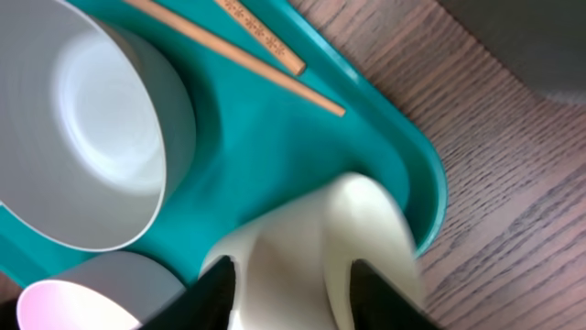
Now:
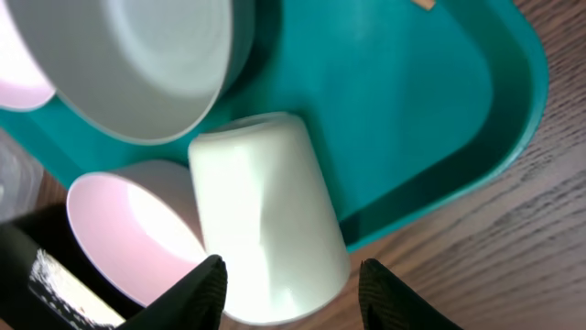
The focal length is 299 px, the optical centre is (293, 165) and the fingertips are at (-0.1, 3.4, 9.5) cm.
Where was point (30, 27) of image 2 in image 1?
out of view
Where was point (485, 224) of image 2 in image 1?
[430, 289]
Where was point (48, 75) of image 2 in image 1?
out of view
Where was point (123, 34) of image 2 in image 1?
[78, 142]
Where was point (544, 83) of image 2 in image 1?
[442, 175]
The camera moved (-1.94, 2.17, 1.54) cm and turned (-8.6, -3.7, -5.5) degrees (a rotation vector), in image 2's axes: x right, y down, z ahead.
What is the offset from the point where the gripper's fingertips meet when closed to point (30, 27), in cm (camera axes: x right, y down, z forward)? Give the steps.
In image 1: out of view, so can't triangulate
Estimated depth ~ 14.6 cm
Right of the camera ~ -13.0 cm
Down from the camera ~ -6.8 cm
From the fingertips = (right, down, depth) - fingertips = (-13.0, -6.8, 14.6) - (-0.1, 3.4, 9.5) = (-12.9, -10.2, 5.1) cm
Would closing now pinch that exact spot? no
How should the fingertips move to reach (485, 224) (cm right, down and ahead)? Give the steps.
In image 1: (430, 289)
Lens distortion: small
With the camera's turn undone = (430, 289) rotated by (8.6, 3.7, 5.5) degrees = (436, 255)
Disparity in x = 436 - 485 = -49 px
Pixels from centre = 436 - 293 = 143 px
Depth = (focal length * move right - pixels from centre * move ahead) / disparity = (299 * (-1.94) - 143 * 1.54) / (-49) = (-580.06 - 220.22) / (-49) = -800.28 / (-49) = 16.3 cm
Right of the camera = (x - centre x) * depth / focal length = (485 - 293) * 16.3 / 299 = 10.5 cm
Down from the camera = (y - centre y) * depth / focal length = (224 - 165) * 16.3 / 299 = 3.2 cm
From the fingertips = (right, down, depth) - fingertips = (10.5, 3.2, 16.3) - (-0.1, 3.4, 9.5) = (10.6, -0.2, 6.8) cm
Would closing now pinch that exact spot? no
